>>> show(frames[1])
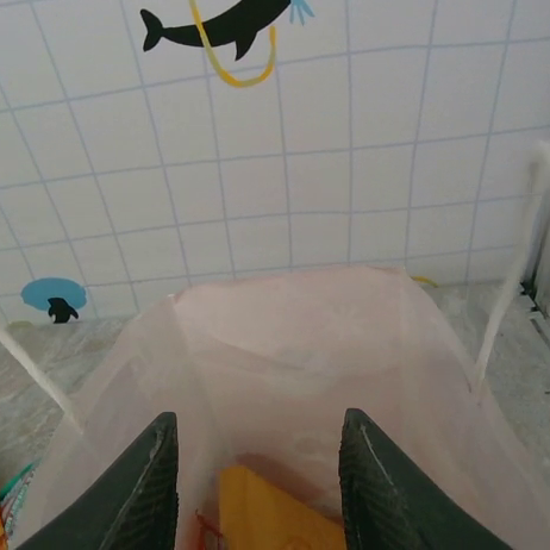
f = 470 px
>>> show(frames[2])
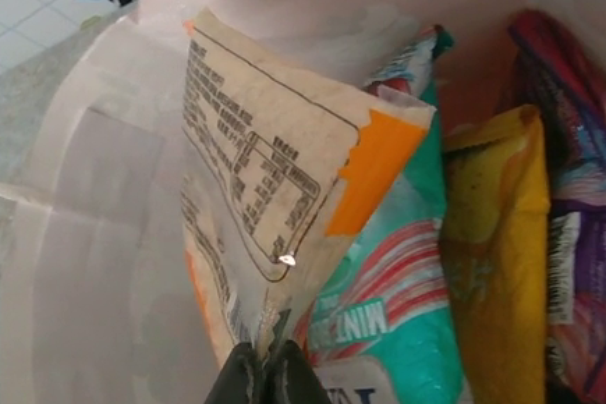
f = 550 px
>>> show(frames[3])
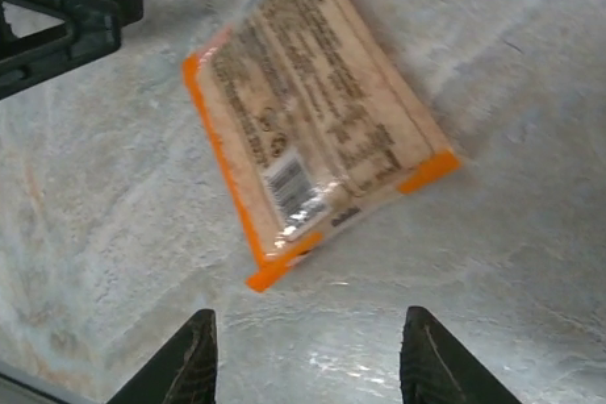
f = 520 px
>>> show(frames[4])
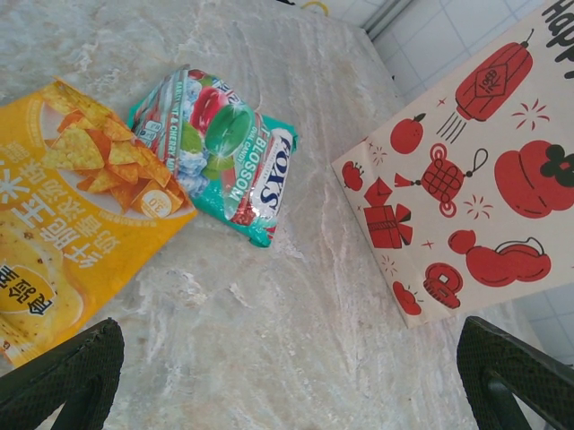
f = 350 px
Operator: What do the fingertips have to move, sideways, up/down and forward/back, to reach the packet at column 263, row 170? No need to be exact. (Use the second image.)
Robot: 0.00m left, 0.03m up and 0.01m forward
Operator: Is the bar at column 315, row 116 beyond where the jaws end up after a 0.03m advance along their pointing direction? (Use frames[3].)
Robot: yes
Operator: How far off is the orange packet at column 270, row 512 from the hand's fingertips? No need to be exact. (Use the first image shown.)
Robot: approximately 0.19m
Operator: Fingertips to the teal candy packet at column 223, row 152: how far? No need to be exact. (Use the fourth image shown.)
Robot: approximately 0.22m
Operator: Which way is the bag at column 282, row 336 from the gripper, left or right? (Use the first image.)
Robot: right
